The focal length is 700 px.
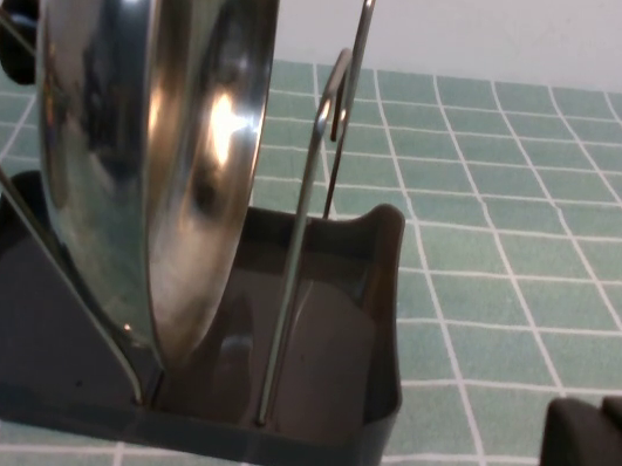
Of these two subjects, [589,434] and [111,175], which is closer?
[589,434]

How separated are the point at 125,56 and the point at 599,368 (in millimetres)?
303

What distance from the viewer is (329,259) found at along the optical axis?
15.67 inches

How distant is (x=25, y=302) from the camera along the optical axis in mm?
342

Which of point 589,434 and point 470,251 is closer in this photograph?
point 589,434

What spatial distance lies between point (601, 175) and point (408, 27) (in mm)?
193

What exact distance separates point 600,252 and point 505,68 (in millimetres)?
228

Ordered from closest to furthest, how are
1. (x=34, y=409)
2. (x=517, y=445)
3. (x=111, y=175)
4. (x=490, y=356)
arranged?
(x=111, y=175)
(x=34, y=409)
(x=517, y=445)
(x=490, y=356)

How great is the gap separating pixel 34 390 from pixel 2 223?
0.127 metres

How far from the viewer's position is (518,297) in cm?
39.8

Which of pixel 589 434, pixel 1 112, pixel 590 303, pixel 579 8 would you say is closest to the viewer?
pixel 589 434

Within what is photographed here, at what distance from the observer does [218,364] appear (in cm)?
32.7

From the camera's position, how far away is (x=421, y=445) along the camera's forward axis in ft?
1.016

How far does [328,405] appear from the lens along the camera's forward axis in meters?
0.319

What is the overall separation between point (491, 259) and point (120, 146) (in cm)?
30.5

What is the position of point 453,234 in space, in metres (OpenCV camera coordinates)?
(0.089, 0.001, 0.437)

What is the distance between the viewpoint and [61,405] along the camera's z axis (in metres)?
0.282

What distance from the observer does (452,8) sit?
0.576m

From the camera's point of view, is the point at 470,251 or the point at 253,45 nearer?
the point at 253,45

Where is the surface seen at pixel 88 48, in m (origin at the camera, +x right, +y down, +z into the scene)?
(-0.047, -0.039, 0.151)

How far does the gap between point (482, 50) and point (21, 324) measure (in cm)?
43.5

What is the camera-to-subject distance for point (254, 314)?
356mm

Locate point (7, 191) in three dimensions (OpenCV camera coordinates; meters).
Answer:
(-0.092, -0.012, 0.215)
